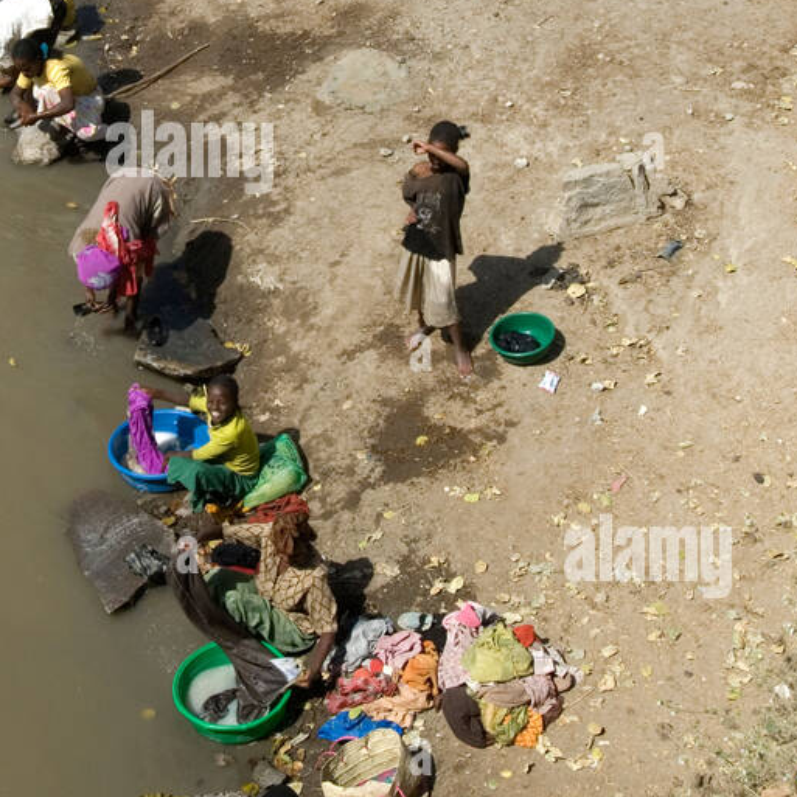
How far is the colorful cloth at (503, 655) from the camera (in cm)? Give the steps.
Edge pixels: (463, 658), (532, 658)
True size ≈ 30.7 cm
Size in pixels = 532 - 463 = 69 px
Focal length ≈ 1530 px
Distance from the camera = focal length · true size / size in pixels = 1530 · 30.7 / 69 = 680.7 cm
